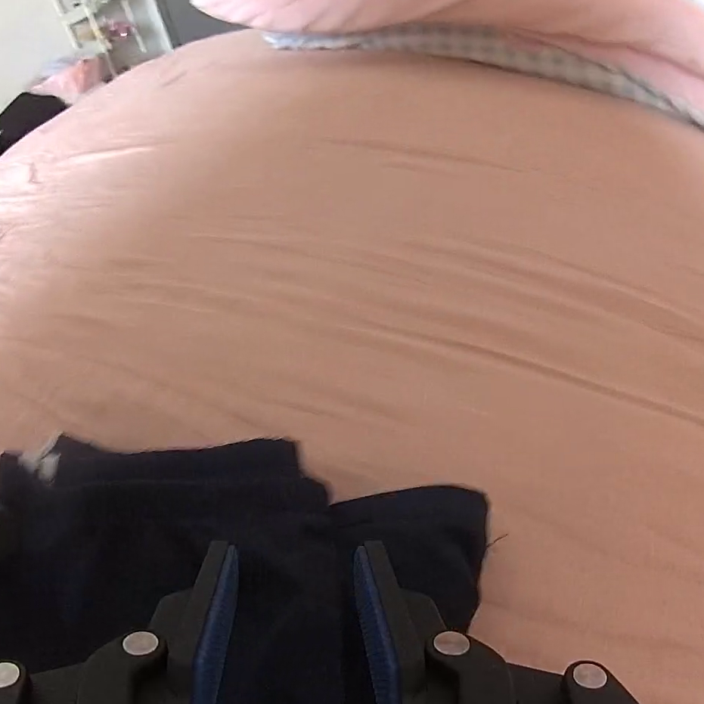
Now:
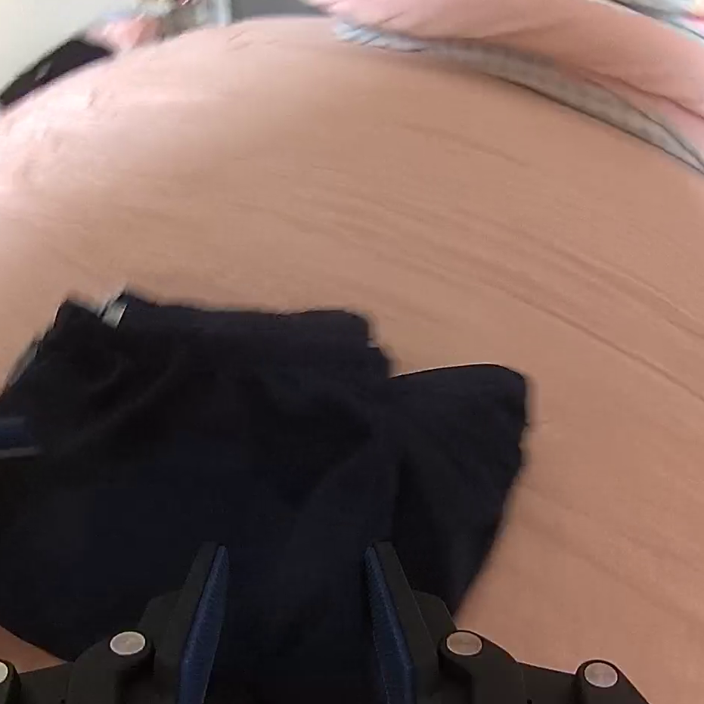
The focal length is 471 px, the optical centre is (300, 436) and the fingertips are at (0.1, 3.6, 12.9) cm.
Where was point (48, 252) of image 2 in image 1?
out of view
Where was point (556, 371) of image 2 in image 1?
[524, 443]
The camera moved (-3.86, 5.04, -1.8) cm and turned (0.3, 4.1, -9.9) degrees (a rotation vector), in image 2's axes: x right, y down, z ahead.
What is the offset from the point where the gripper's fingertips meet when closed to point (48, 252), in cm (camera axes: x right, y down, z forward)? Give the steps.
In image 1: out of view, so can't triangulate
Estimated depth ≈ 25.7 cm
Right of the camera ≈ -16.4 cm
Down from the camera ≈ -12.0 cm
From the fingertips = (right, down, depth) - fingertips = (-16.4, -12.0, 25.7) - (0.1, 3.6, 12.9) = (-16.5, -15.6, 12.8) cm
Is that point where the fingertips would close? no
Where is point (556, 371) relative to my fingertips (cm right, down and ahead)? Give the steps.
In image 1: (524, 443)
Lens distortion: too large to triangulate
Estimated depth ≈ 17.4 cm
Right of the camera ≈ 10.7 cm
Down from the camera ≈ -2.7 cm
From the fingertips = (right, down, depth) - fingertips = (10.7, -2.7, 17.4) - (0.1, 3.6, 12.9) = (10.6, -6.3, 4.5) cm
Is that point where the fingertips would close? no
